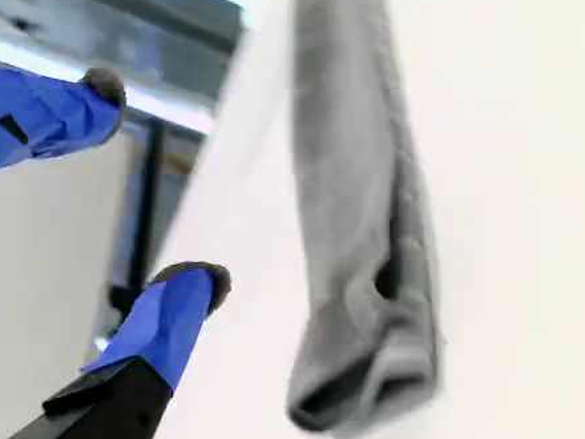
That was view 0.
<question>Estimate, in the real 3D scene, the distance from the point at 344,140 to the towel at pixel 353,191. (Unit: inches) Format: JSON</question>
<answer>{"answer_in": 1.6}</answer>
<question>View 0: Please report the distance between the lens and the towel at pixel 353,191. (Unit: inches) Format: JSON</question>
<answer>{"answer_in": 13.2}</answer>
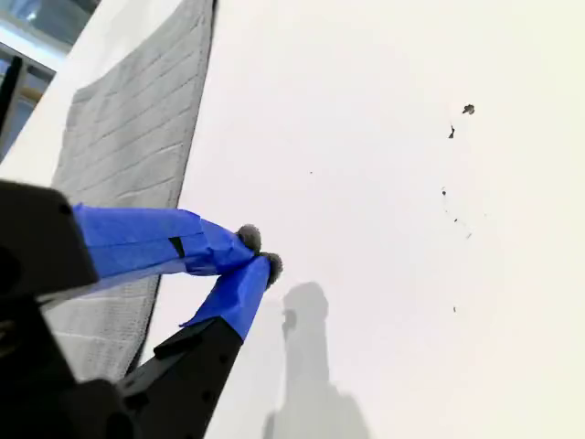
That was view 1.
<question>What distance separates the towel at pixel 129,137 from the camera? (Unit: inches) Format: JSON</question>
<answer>{"answer_in": 13.8}</answer>
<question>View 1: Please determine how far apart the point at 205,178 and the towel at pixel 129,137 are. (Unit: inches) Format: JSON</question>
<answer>{"answer_in": 6.0}</answer>
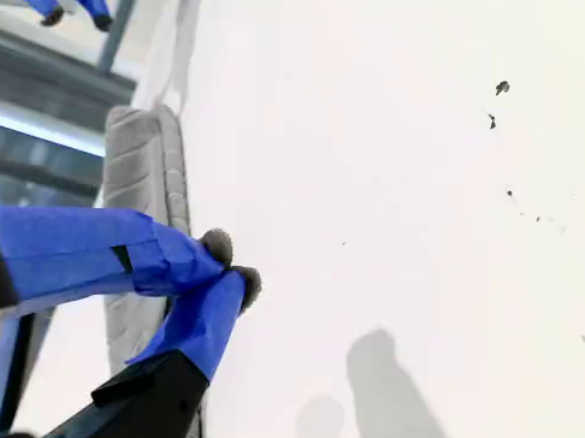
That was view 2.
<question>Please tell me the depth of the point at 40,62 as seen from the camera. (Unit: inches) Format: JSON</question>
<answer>{"answer_in": 85.3}</answer>
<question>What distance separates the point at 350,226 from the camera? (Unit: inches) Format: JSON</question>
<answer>{"answer_in": 6.9}</answer>
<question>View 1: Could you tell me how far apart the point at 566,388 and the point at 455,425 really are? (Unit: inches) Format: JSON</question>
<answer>{"answer_in": 1.1}</answer>
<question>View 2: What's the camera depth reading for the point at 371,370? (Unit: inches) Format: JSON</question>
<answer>{"answer_in": 5.9}</answer>
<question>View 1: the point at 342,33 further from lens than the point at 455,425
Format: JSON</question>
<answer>{"answer": true}</answer>
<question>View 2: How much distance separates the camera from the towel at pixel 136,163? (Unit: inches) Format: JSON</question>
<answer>{"answer_in": 14.5}</answer>
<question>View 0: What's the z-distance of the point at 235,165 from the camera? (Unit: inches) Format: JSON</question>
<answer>{"answer_in": 23.7}</answer>
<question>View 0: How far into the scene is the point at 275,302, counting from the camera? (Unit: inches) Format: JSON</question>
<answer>{"answer_in": 15.8}</answer>
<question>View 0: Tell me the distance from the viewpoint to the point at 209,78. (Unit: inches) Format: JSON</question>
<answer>{"answer_in": 80.4}</answer>
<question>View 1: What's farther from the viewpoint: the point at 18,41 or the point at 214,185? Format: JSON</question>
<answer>{"answer": "point at 18,41"}</answer>
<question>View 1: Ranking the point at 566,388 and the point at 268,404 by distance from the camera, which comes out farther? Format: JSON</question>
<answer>{"answer": "point at 268,404"}</answer>
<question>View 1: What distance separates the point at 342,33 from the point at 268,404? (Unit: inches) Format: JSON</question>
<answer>{"answer_in": 6.3}</answer>
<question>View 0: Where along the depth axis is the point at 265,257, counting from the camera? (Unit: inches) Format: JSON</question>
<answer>{"answer_in": 17.5}</answer>
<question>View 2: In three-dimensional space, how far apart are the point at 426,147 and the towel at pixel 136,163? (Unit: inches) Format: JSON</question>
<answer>{"answer_in": 10.3}</answer>
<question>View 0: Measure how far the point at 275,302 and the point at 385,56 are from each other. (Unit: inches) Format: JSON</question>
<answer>{"answer_in": 6.7}</answer>
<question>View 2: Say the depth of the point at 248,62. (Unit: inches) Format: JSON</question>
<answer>{"answer_in": 12.2}</answer>
